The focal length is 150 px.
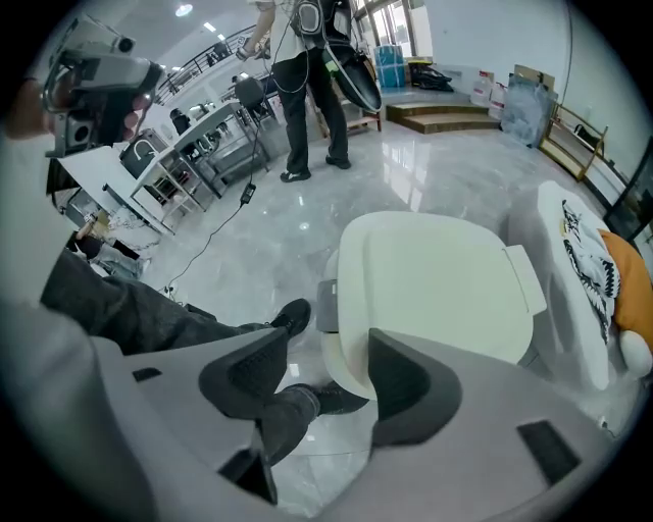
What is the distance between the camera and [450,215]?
25.07 inches

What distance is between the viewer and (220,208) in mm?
1363

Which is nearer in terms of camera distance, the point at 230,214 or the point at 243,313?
the point at 243,313

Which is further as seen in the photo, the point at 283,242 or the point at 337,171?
the point at 337,171

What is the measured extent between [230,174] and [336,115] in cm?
153.3

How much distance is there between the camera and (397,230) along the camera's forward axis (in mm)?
134

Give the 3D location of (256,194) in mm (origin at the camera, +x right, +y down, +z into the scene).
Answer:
(-633, -580, 1258)

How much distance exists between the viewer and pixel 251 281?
76.9cm

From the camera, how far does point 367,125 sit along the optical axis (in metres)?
1.450

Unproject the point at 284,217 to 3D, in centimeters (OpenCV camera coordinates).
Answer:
(-27.9, -26.7, 96.0)

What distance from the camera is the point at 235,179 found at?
165.1cm

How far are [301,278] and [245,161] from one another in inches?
61.39

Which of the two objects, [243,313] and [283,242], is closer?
[243,313]

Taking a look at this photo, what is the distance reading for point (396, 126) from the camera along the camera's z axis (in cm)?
132.3

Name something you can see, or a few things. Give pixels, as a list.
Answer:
- orange cushion (630, 283)
- standing person (300, 91)
- lid (434, 280)

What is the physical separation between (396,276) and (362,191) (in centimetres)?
88.5

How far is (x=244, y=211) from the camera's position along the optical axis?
116.5 cm

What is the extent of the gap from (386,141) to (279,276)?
1.468 metres
